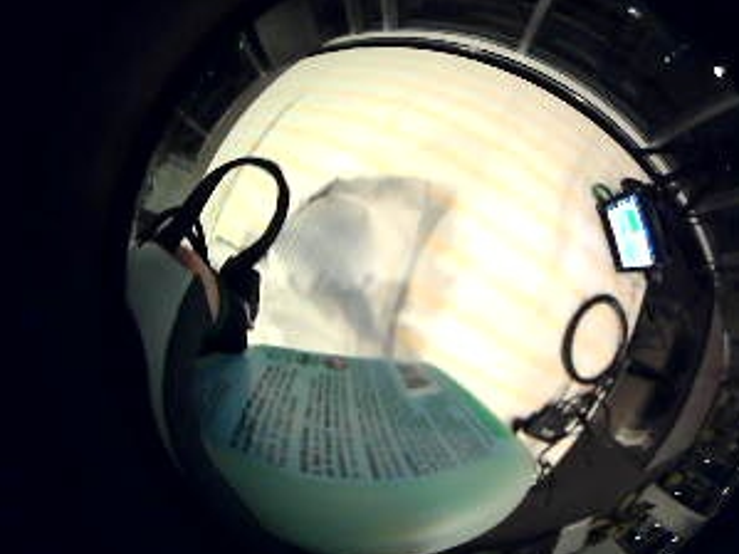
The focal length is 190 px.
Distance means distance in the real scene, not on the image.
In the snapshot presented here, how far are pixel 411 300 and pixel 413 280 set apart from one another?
0.087 feet

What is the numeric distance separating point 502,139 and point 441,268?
0.774ft

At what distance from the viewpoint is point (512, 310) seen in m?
0.20

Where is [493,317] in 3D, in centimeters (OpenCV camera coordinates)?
(15.9, 5.6, 20.6)

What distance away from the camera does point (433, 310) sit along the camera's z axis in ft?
0.76

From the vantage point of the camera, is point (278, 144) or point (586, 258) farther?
point (278, 144)

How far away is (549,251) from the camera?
0.584 ft

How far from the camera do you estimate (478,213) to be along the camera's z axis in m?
0.21

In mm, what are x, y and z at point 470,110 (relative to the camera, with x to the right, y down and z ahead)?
(145, -286, 209)

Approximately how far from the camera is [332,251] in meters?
0.24

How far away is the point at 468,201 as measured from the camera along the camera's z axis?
0.22m

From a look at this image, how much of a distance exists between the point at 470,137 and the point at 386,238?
209 mm

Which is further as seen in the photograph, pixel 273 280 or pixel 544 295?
pixel 273 280

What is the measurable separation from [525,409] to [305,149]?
1.918ft

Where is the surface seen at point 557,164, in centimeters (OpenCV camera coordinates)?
(28.6, -19.2, 16.6)

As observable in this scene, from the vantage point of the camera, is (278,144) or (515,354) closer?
(515,354)

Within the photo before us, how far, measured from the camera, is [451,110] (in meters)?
0.22

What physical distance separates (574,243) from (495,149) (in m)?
0.19

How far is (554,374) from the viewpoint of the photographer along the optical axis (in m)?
0.17

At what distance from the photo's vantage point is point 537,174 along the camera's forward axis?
18.1 centimetres

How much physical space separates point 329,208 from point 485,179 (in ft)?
0.73
